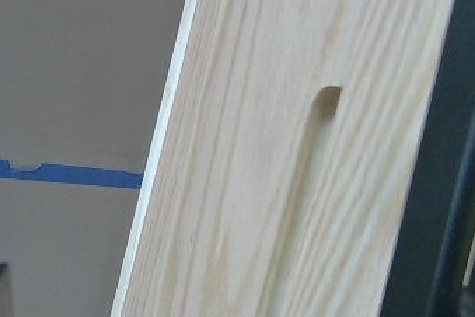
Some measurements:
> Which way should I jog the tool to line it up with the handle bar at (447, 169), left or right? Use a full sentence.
The lateral correction needed for the handle bar at (447, 169) is to the right.
